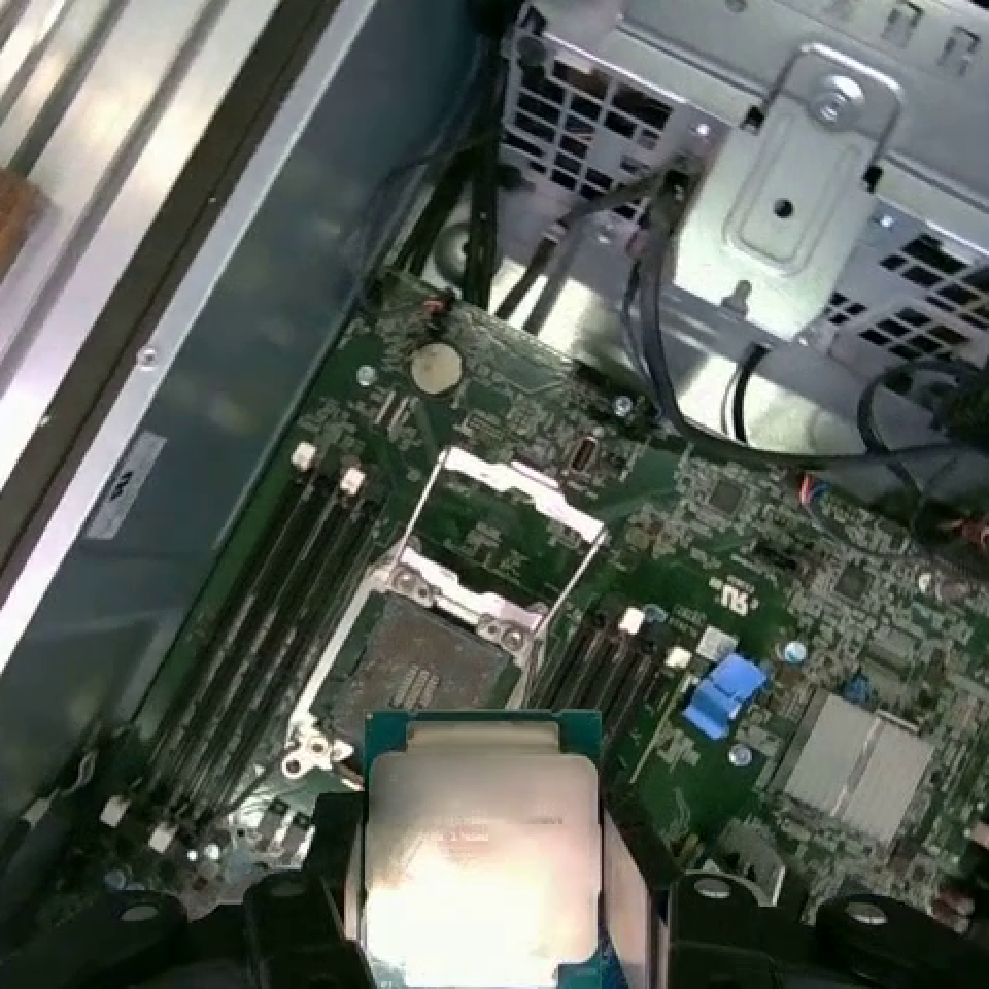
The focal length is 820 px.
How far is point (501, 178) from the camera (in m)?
0.341
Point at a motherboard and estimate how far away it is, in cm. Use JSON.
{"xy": [476, 526], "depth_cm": 31.7}
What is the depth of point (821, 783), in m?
0.297
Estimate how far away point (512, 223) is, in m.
0.345
